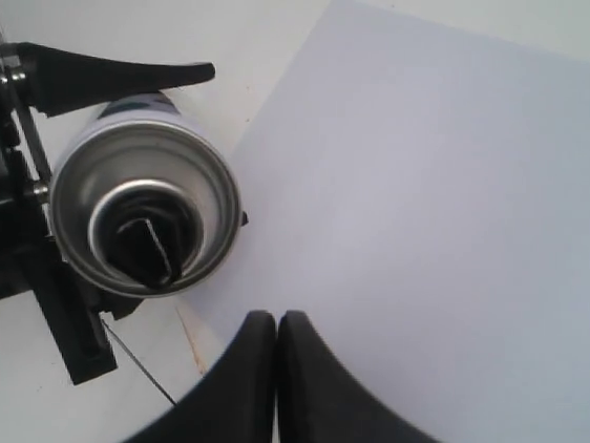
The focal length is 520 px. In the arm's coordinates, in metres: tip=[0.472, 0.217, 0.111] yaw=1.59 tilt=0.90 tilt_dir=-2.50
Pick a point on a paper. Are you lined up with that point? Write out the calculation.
Paper: pixel (420, 167)
Going straight down, the gripper lands at: (446, 397)
Gap right in the picture ≈ -0.003 m
Gap up in the picture ≈ 0.108 m
Picture right, in the arm's axes = (cos(yaw), sin(yaw)) = (cos(1.59), sin(1.59)) = (-0.019, 1.000)
Picture up, in the arm's axes = (-sin(yaw), cos(yaw)) = (-1.000, -0.019)
Move = gap right × picture right + gap up × picture up = -0.003 × (-0.019, 1.000) + 0.108 × (-1.000, -0.019) = (-0.108, -0.005) m
Goal = tip + move = (0.472, 0.217) + (-0.108, -0.005) = (0.364, 0.212) m
Distance to move = √((-0.108)² + (-0.005)²) = 0.108 m
Lined up (within 0.02 m)? 0.108 ≥ 0.02, so no
